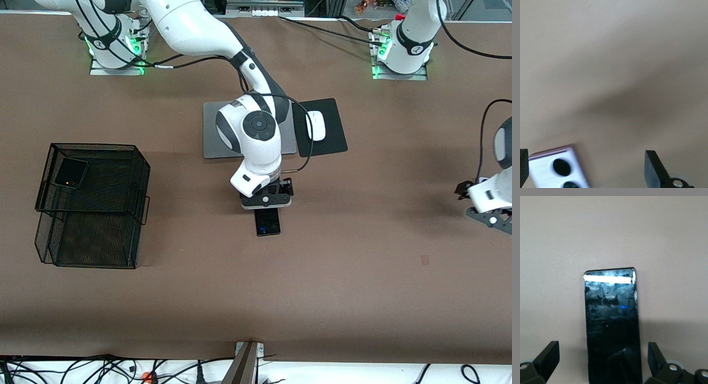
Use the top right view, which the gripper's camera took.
| tool-frame move to the lavender phone at pixel (561, 173) (millimetres; use signs: + is left and up and forward) | (+46, -83, +113) |
